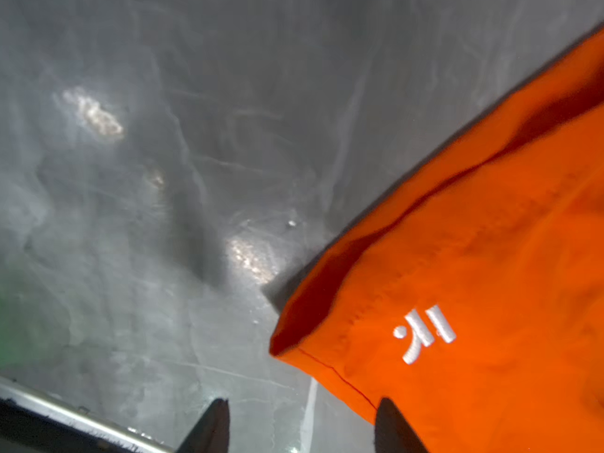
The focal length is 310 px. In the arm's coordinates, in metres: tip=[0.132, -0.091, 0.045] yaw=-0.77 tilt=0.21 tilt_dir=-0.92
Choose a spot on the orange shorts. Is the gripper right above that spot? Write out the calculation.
Orange shorts: at (544, 296)
Going straight down, the gripper lands at: (283, 336)
Error right in the picture: about 0.114 m
Error up in the picture: about 0.005 m
Picture right, in the arm's axes = (cos(yaw), sin(yaw)) = (cos(-0.77), sin(-0.77)) = (0.718, -0.696)
Picture up, in the arm's axes = (-sin(yaw), cos(yaw)) = (0.696, 0.718)
Move = error right * picture right + error up * picture up = 0.114 * (0.718, -0.696) + 0.005 * (0.696, 0.718) = (0.085, -0.076) m
Goal = tip + move = (0.132, -0.091) + (0.085, -0.076) = (0.217, -0.167) m
Length of the move = sqrt(0.085^2 + (-0.076)^2) = 0.114 m
Lined up (within 0.02 m)? 0.114 >= 0.02, so no
